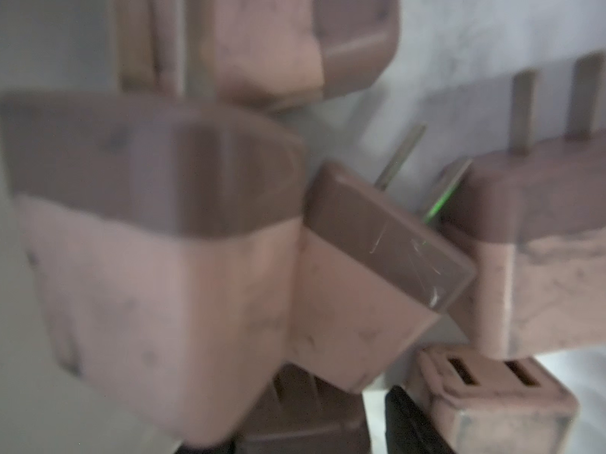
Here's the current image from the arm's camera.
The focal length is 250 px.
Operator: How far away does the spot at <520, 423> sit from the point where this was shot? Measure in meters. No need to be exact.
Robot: 0.07
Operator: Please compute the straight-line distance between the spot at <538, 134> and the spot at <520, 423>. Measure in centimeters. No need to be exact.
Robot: 8
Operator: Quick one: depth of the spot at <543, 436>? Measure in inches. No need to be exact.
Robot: 3
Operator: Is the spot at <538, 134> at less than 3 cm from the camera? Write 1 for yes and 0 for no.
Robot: 0
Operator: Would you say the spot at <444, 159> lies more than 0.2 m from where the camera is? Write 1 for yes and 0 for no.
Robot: 0
